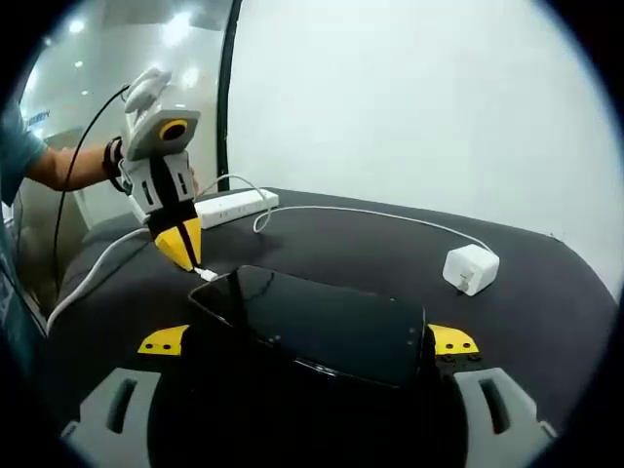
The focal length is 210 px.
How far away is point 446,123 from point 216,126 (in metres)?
1.009

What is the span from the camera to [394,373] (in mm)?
64

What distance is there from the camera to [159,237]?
15.3 centimetres

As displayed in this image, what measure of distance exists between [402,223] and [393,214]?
6.6 centimetres

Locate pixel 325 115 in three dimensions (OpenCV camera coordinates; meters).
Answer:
(0.044, -0.371, 0.572)

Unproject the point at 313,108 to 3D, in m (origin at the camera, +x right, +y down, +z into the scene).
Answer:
(0.007, -0.409, 0.587)

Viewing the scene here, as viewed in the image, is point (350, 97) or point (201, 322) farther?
point (350, 97)

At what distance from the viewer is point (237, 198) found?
1.353 ft

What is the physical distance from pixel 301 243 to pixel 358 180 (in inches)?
15.21

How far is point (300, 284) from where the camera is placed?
15.4 centimetres

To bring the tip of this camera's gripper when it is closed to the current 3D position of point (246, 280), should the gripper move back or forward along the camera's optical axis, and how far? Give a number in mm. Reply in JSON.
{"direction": "forward", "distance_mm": 30}

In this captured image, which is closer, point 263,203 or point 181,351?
point 181,351

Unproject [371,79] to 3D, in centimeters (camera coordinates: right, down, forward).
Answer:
(17.1, -43.5, 44.4)

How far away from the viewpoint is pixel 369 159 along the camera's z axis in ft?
1.755

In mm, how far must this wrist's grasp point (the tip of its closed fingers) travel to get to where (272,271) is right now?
69

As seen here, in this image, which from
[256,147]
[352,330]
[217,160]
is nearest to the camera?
[352,330]

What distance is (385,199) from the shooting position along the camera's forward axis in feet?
1.759

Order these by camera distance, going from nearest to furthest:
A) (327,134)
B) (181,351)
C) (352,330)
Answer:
1. (181,351)
2. (352,330)
3. (327,134)

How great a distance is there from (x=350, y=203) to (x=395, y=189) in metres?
0.131

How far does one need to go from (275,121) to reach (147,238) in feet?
2.054

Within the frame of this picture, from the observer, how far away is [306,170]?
67.8 centimetres

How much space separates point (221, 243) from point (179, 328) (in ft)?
0.604

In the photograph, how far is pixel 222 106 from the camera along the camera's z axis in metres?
0.840

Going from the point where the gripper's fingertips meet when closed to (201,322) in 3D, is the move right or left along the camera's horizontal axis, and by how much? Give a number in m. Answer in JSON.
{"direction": "left", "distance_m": 0.084}

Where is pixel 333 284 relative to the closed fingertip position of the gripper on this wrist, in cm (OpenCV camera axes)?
(0.8, -1.2, 4.2)

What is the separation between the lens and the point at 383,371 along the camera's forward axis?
67 mm

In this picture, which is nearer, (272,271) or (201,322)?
(201,322)
